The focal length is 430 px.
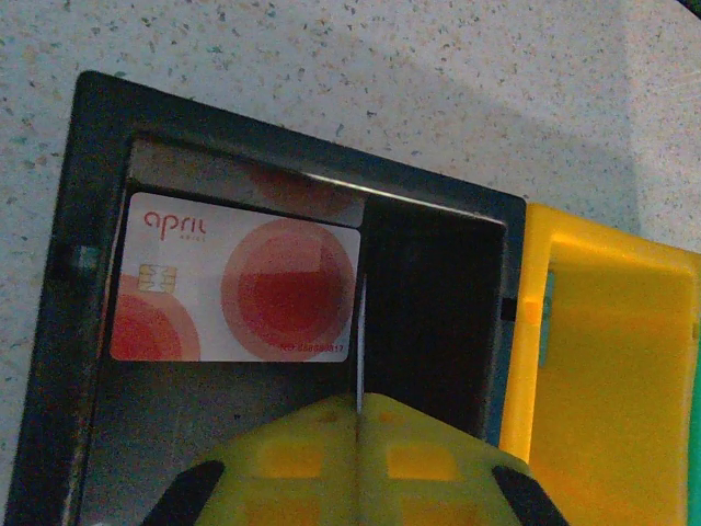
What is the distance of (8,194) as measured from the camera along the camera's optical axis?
0.435 ft

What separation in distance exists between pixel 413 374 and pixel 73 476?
0.348ft

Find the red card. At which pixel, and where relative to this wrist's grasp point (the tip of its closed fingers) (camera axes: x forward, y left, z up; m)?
(236, 289), offset (0.059, 0.042, 0.024)

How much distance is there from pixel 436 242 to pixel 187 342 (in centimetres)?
9.2

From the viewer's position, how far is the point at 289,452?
0.232 ft

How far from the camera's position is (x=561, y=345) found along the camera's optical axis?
23.3 cm

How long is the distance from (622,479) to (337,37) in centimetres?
24.1

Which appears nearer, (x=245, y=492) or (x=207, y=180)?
(x=245, y=492)

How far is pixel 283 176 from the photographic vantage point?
0.332 ft

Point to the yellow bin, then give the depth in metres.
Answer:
(613, 363), 0.207 metres

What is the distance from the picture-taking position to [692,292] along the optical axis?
186 millimetres

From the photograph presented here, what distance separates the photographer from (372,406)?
0.08 m

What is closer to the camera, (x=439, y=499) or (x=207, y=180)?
(x=439, y=499)

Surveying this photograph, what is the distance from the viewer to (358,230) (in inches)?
6.88

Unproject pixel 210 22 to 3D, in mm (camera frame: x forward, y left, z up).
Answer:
(161, 53, 91)

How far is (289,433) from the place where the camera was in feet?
0.24

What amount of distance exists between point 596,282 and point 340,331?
14.1cm

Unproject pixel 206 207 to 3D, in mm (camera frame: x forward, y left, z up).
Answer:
(146, 49, 19)

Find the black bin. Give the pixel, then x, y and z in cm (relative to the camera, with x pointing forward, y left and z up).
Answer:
(66,330), at (7.5, 5.0, -1.2)

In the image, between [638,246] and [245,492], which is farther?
[638,246]
